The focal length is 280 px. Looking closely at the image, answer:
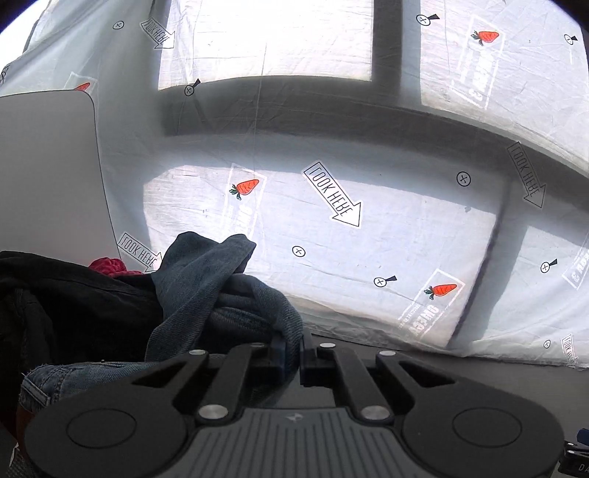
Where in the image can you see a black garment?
(66, 305)

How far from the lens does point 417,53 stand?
13.49 inches

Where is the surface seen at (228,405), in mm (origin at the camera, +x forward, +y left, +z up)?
(64, 17, -35)

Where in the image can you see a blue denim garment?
[206,290]

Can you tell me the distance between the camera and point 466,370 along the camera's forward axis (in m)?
0.528

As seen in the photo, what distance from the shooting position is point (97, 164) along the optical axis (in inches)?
17.79

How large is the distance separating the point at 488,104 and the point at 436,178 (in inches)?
7.73

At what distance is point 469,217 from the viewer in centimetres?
44.1

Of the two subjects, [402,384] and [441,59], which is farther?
[441,59]

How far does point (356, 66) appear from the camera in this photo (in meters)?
0.383

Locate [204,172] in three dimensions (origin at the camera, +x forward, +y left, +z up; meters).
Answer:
(0.550, 0.195, 0.212)

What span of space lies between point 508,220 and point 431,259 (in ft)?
0.617

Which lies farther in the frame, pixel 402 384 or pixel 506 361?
pixel 506 361

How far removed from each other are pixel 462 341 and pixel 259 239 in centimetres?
54.3

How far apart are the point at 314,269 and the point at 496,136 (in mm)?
480

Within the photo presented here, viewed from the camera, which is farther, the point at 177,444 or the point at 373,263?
the point at 373,263

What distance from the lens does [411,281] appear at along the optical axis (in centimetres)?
55.2

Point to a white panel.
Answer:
(44, 169)

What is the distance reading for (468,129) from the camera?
372 mm

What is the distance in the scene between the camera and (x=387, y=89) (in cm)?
38.8
